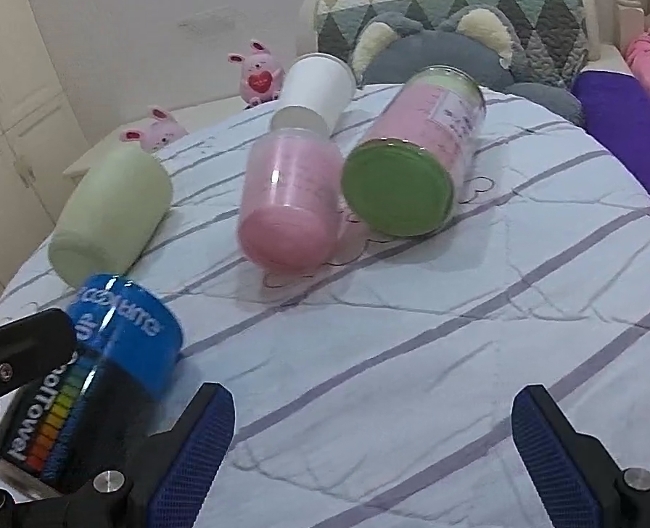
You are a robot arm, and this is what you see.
Input: Compare the depth of the can @ [104, 381] and the spot at pixel [29, 204]; which is closer to the camera? Answer in a sentence.
Output: The can @ [104, 381] is closer.
Input: Could you estimate how far the spot at pixel [542, 307] is from the camera? Tell me briefly.
Output: Roughly 18.9 centimetres from the viewpoint.
Input: Let me know the depth of the spot at pixel [372, 376]. Answer in a sentence.
Output: The spot at pixel [372, 376] sits about 18.8 centimetres away.
Input: Tell me how far into the scene the spot at pixel [328, 166] sits, measured from the camera. Tell me briefly.
Output: Depth: 25.3 centimetres.
Input: Checking: how far is the spot at pixel [408, 150] from my camera right now? Tell me briefly.
Output: About 22.2 centimetres from the camera.
